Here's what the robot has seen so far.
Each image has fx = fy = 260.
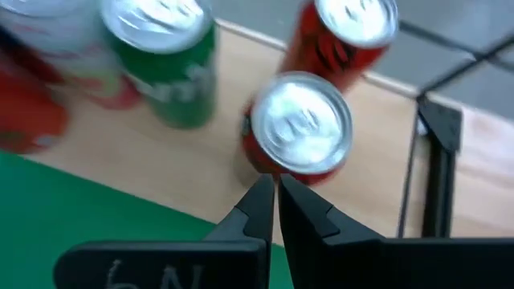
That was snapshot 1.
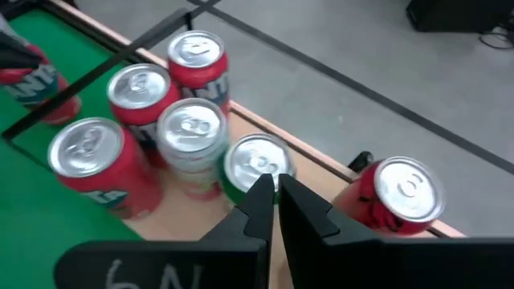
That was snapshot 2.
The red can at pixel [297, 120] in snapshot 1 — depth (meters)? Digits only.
0.146

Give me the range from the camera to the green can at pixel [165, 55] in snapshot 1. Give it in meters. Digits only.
0.137

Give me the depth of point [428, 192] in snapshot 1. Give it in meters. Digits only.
0.310

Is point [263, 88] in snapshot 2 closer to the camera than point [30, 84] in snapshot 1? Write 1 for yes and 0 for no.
0

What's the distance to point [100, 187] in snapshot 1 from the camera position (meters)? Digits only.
0.269

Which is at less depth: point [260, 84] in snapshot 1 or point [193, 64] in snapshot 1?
point [193, 64] in snapshot 1

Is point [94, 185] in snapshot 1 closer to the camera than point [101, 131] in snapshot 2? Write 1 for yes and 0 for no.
0

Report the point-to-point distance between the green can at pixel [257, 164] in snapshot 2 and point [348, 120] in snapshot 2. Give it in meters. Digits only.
1.362

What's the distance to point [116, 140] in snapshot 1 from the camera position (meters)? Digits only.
0.240

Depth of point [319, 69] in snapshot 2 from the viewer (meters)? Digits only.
1.642

